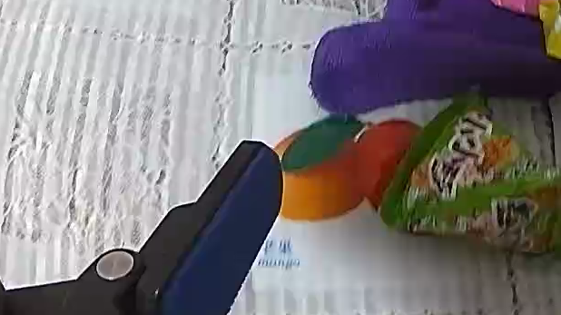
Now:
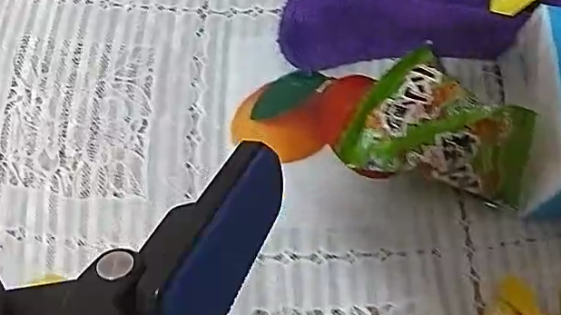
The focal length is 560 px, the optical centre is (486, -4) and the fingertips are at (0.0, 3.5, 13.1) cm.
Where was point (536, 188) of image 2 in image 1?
out of view
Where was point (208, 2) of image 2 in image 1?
[230, 34]
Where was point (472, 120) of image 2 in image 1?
[532, 186]
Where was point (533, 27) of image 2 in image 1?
out of view
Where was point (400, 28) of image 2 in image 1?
[445, 69]
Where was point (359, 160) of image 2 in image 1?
[402, 220]
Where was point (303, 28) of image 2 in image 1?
[338, 70]
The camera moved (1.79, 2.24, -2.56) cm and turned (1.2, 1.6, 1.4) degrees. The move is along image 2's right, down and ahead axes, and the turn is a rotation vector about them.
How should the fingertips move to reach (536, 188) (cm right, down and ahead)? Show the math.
Match in image 1: out of view, so can't triangulate
Estimated depth ≈ 24.1 cm
Right of the camera ≈ 2.3 cm
Down from the camera ≈ 8.6 cm
From the fingertips = (right, down, depth) − fingertips = (2.3, 8.6, 24.1) − (0.0, 3.5, 13.1) = (2.3, 5.1, 11.0) cm
If I closed now, would that point be between the fingertips? no
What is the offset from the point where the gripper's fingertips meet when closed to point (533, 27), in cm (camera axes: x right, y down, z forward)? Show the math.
Match in image 1: out of view, so can't triangulate
Estimated depth ≈ 26.5 cm
Right of the camera = (x − centre x) × depth / focal length = (533 − 486) × 26.5 / 560 = 2.2 cm
Down from the camera = (y − centre y) × depth / focal length = (27 − (-4)) × 26.5 / 560 = 1.5 cm
From the fingertips = (right, down, depth) − fingertips = (2.2, 1.5, 26.5) − (0.0, 3.5, 13.1) = (2.2, -2.0, 13.4) cm
If I closed now, would that point be between the fingertips? no
